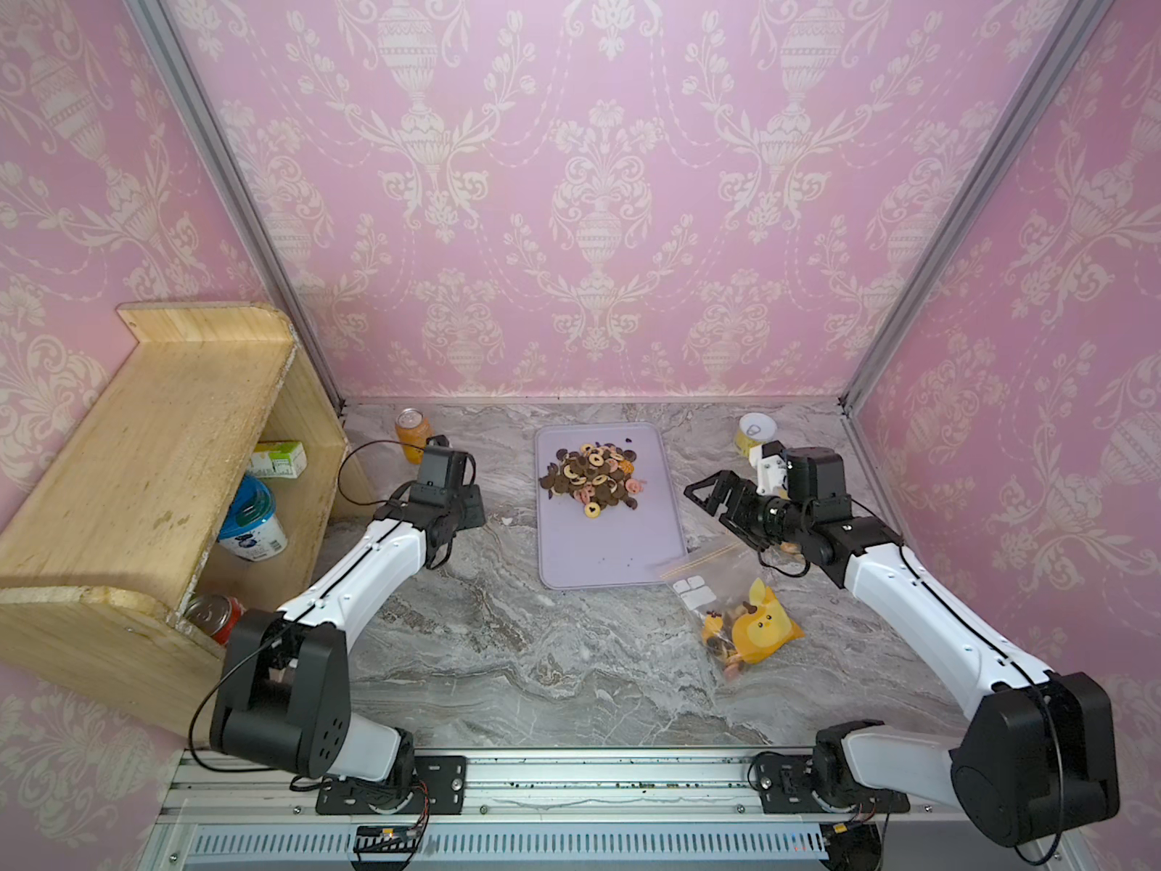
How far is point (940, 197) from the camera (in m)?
0.90
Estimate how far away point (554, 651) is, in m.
0.88
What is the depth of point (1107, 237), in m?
0.69
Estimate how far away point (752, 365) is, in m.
1.19
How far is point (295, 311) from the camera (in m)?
1.06
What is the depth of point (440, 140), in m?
0.84
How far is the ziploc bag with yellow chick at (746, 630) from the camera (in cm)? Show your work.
True span ~ 14.7 cm
Edges: (708, 655), (784, 605)
Span in pixels = sqrt((784 - 708)**2 + (655 - 605)**2) = 91 px
Focal length ~ 540 px
Depth = focal length * true span / span in pixels = 540 * 14.7 / 91 = 87.2 cm
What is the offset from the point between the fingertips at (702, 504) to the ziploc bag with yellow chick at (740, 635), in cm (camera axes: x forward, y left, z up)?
-0.2, -5.9, -20.3
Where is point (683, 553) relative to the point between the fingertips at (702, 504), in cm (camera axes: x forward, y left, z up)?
13.1, 0.1, -10.0
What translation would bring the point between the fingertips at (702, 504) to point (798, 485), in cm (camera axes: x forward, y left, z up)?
-17.4, -7.5, 4.1
